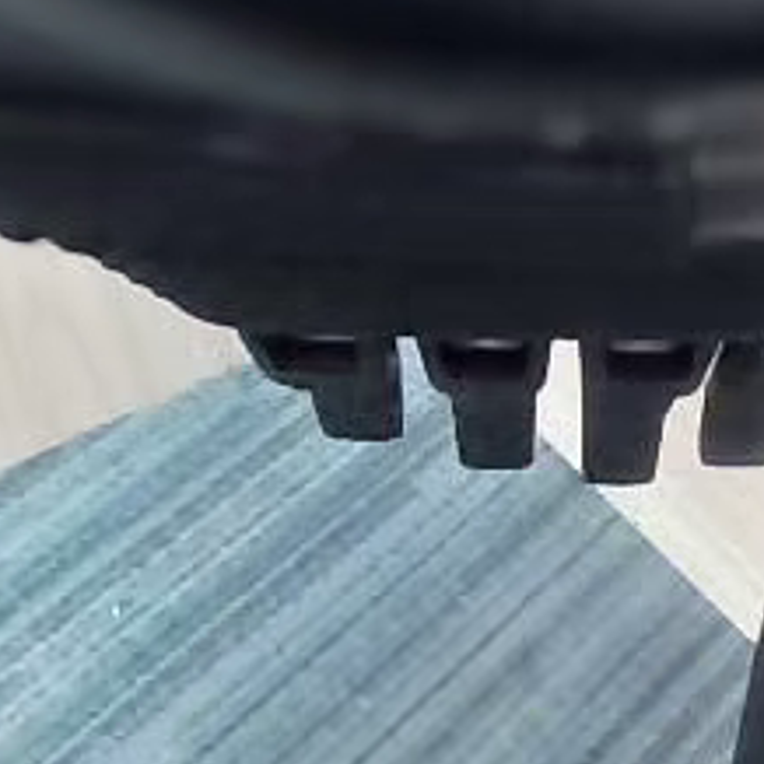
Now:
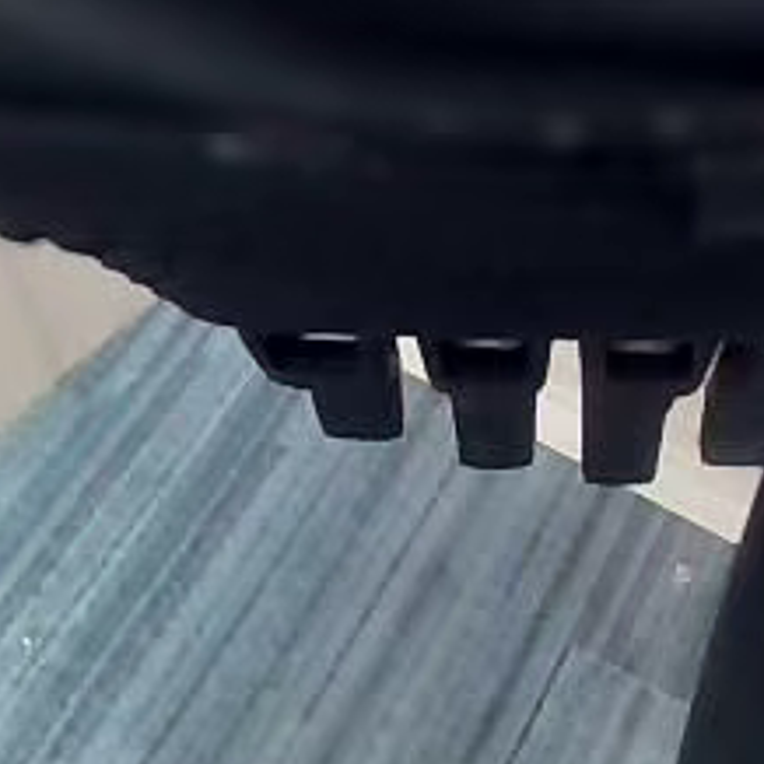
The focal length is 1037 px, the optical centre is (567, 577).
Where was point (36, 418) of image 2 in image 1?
[192, 398]
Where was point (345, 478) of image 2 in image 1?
[465, 538]
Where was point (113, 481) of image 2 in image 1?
[244, 479]
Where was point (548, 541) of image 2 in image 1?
[642, 661]
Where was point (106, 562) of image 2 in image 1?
[213, 556]
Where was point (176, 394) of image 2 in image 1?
hidden
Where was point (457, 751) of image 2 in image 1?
out of view
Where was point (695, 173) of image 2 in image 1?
on the gripper
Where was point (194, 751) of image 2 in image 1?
out of view
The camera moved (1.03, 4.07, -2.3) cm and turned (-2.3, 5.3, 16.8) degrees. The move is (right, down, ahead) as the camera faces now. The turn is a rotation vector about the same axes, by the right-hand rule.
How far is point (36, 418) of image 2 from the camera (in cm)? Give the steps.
Same point in image 1: (192, 398)
Lens distortion: small
With the camera's turn undone = (192, 398) rotated by (2.3, -5.3, -16.8) degrees = (34, 483)
Shift in y = 483 − 418 = 65 px
Pixels from centre = 483 − 577 = -94 px
Depth = (focal length × move down − pixels from centre × move ahead) ÷ shift = (1037 × 4.07 − (-94) × (-2.3)) ÷ 65 = (4220.59 − 216.2) ÷ 65 = 4004.39 ÷ 65 = 61.6 cm
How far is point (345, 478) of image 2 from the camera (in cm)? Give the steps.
Same point in image 1: (465, 538)
Lens distortion: small
With the camera's turn undone = (465, 538) rotated by (2.3, -5.3, -16.8) degrees = (355, 542)
Shift in y = 542 − 478 = 64 px
Pixels from centre = 542 − 577 = -35 px
Depth = (focal length × move down − pixels from centre × move ahead) ÷ shift = (1037 × 4.07 − (-35) × (-2.3)) ÷ 64 = (4220.59 − 80.5) ÷ 64 = 4140.09 ÷ 64 = 64.7 cm
